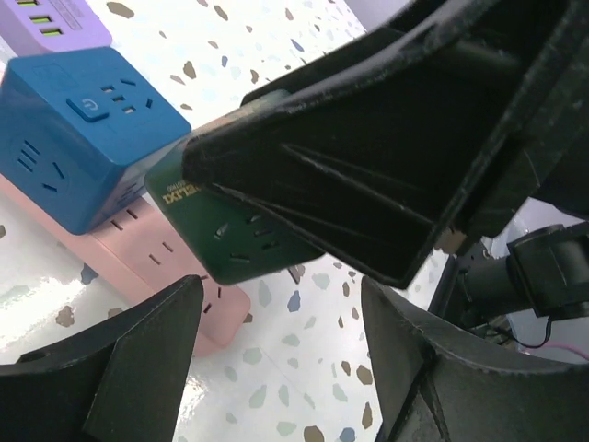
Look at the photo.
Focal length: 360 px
[INFO] gripper advance needed to reach the blue cube-shaped plastic socket adapter located at <86, 124>: 0.053 m.
[INFO] the blue cube-shaped plastic socket adapter located at <86, 124> left or right of hand: Left.
[INFO] the dark green cube adapter located at <240, 244> left/right of gripper: Left.
